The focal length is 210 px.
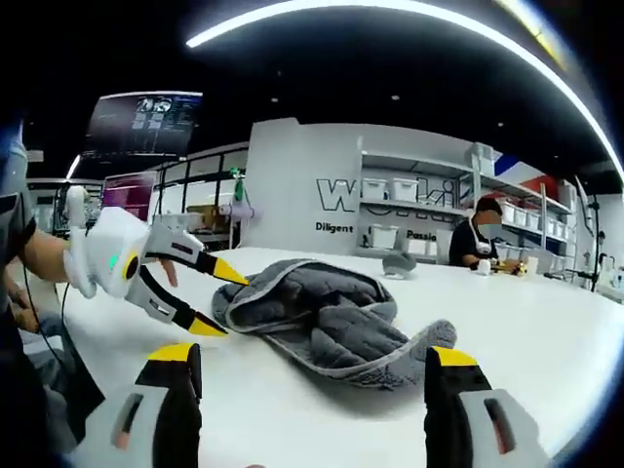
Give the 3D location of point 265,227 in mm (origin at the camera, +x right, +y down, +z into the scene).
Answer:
(-698, -339, 2929)

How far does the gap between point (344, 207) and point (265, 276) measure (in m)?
2.632

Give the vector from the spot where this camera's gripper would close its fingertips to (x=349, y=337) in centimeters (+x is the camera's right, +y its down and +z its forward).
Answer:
(2.5, 3.3, 6.8)

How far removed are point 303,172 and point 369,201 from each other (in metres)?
1.172

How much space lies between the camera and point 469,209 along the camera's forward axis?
2288 mm

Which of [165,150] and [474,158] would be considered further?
[474,158]

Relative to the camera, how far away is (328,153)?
274.7 centimetres

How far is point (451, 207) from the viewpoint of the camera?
7.997 feet

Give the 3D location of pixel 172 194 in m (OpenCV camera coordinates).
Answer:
(-3.299, -1.319, 3.848)

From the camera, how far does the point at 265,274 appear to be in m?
0.283

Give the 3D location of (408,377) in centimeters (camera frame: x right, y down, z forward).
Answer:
(8.2, 11.0, 14.1)

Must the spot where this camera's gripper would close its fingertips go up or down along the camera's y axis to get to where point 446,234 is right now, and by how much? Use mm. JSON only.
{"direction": "up", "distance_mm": 194}

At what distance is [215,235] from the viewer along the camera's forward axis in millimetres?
2442

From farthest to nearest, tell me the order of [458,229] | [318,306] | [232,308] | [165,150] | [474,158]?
[474,158] → [458,229] → [165,150] → [318,306] → [232,308]

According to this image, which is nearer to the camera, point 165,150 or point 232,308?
point 232,308

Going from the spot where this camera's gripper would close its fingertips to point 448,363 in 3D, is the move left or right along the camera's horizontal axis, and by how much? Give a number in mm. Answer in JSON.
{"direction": "right", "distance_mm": 49}

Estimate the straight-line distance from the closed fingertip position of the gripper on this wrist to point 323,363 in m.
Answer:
0.075

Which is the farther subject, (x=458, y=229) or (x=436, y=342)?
(x=458, y=229)

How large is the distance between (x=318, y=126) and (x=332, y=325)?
319.2 centimetres

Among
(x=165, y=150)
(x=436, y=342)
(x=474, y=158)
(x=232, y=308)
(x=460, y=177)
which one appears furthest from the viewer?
(x=460, y=177)

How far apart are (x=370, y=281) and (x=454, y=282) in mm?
503

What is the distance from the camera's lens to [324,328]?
22.9cm

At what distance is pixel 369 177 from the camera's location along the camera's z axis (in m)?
2.626

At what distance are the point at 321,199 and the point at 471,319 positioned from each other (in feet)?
8.780

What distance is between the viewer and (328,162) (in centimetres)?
276.0

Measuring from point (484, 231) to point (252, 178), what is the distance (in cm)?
294.8

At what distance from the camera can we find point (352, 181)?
2.724 m
